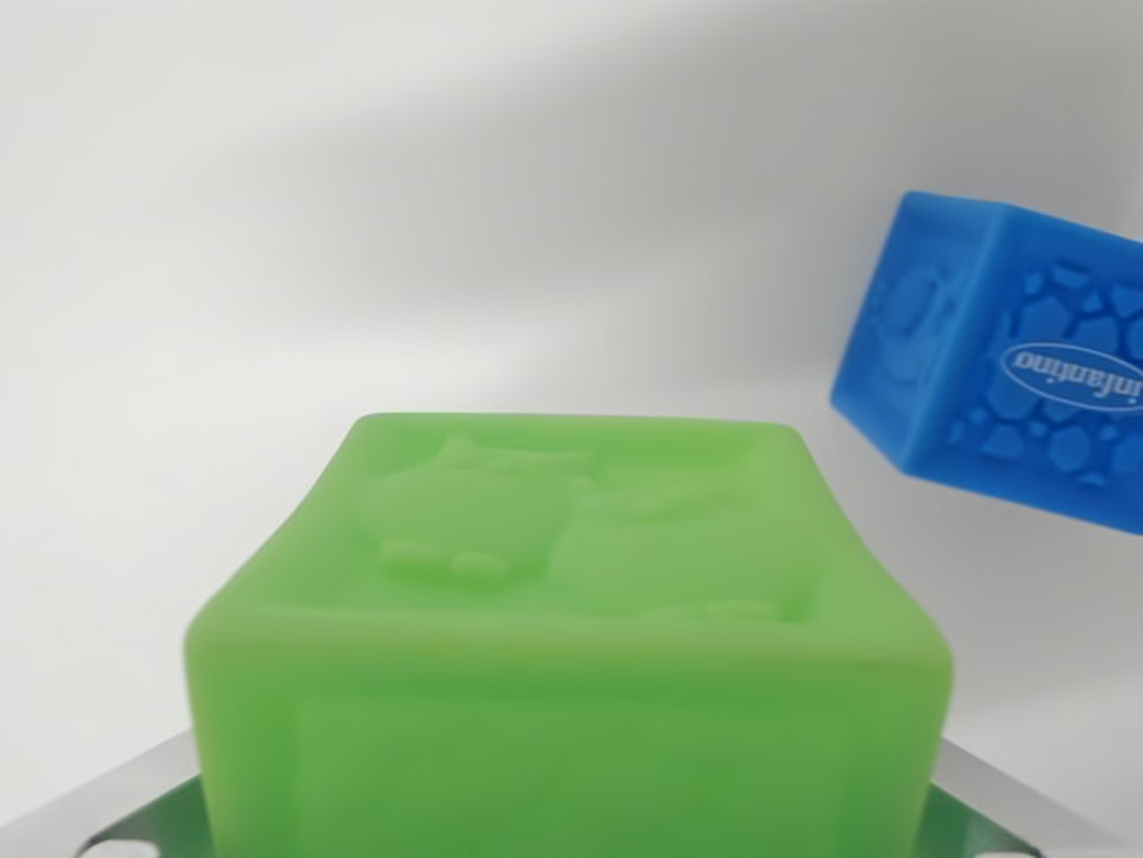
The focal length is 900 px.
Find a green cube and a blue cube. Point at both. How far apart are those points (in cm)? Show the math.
Green cube: pixel (604, 723), depth ≈ 7.2 cm
Blue cube: pixel (990, 374), depth ≈ 17.1 cm
Difference across the image ≈ 8.2 cm
Depth difference = 17.1 - 7.2 = 9.9 cm
Straight-line distance = √(difference across the image² + depth difference²) = √(8.2² + 9.9²) = 12.9 cm
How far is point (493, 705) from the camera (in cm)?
7.1
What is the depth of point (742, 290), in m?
0.217
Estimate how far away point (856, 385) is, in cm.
21.3
